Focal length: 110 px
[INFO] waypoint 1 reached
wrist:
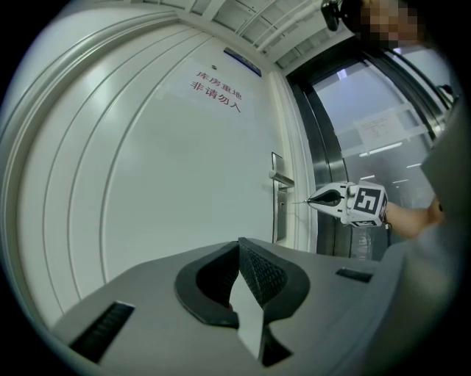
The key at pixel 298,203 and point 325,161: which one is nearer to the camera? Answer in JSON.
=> {"estimate": "key at pixel 298,203"}
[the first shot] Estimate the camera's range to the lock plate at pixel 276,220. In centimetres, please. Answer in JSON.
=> {"estimate_cm": 36.0}
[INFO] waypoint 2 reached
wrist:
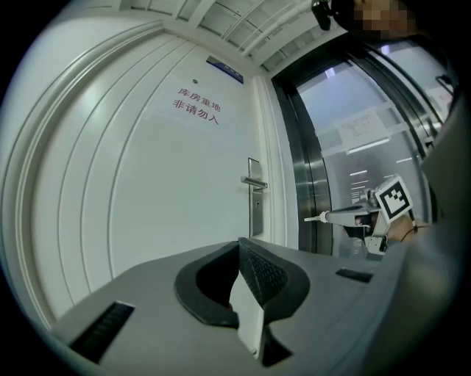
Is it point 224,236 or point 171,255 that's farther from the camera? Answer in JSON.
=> {"estimate": "point 224,236"}
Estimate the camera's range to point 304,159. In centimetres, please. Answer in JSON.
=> {"estimate_cm": 74.8}
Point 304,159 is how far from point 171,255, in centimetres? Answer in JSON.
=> {"estimate_cm": 92.8}
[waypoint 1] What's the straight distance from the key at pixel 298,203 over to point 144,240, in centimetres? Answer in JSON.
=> {"estimate_cm": 48.3}
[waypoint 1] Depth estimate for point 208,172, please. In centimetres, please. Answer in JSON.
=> {"estimate_cm": 25.1}
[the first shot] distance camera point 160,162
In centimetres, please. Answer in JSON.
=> {"estimate_cm": 19.3}
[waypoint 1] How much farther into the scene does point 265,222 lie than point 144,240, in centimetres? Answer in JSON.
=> {"estimate_cm": 18.1}
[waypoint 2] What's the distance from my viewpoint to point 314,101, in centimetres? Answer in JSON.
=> {"estimate_cm": 76.0}
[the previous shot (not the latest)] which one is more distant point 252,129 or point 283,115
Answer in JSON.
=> {"estimate": "point 283,115"}
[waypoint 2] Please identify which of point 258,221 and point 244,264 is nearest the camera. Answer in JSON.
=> {"estimate": "point 244,264"}
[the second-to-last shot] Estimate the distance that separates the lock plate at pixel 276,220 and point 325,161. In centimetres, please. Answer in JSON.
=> {"estimate_cm": 61.6}
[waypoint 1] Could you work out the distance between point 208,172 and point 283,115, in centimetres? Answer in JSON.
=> {"estimate_cm": 55.1}
